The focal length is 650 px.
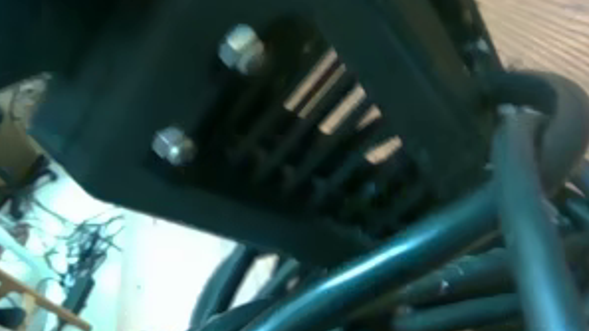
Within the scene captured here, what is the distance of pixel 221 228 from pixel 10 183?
13.015ft

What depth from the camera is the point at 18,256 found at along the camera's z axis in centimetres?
300.8

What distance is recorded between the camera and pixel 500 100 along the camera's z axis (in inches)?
4.23

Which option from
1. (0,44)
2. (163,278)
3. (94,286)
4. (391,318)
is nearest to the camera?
(0,44)

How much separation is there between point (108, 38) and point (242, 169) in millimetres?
31

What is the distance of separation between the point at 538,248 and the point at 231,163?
49 mm

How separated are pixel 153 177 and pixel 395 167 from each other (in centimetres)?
3.8

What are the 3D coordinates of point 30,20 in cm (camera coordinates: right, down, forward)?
(-3.4, -1.9, 8.0)

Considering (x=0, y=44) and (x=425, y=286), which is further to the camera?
(x=425, y=286)

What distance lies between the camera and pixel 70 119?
10.0cm

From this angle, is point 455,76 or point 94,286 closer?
point 455,76

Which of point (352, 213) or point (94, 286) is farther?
point (94, 286)

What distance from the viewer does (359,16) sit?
0.086 m

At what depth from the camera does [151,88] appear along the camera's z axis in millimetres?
94

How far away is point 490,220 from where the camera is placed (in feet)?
0.270

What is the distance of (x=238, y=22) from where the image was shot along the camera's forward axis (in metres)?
0.088

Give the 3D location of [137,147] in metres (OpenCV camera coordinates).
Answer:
(-0.025, -0.003, 0.100)

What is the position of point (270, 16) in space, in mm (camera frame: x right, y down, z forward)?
(-3, -20, 87)

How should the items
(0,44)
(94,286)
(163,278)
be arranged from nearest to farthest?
(0,44)
(163,278)
(94,286)

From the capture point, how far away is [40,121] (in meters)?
0.103

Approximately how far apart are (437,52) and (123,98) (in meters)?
0.045

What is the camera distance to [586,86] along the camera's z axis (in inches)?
21.55
